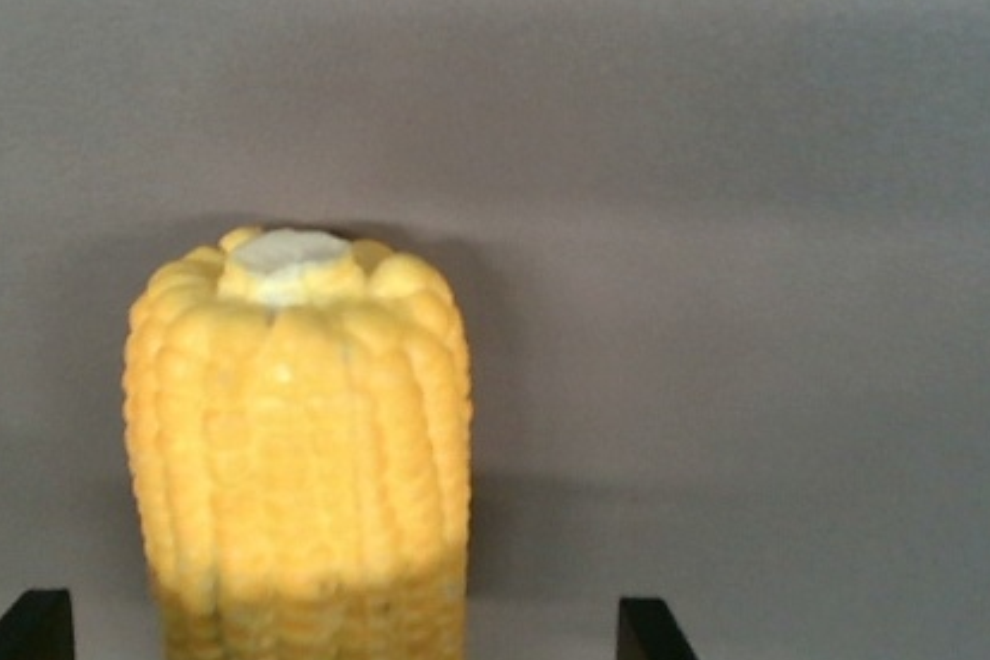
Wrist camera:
Looking at this frame, how far are the fingertips from the corn? Answer in millimetres. Tell me briefly.

55 mm in a straight line.

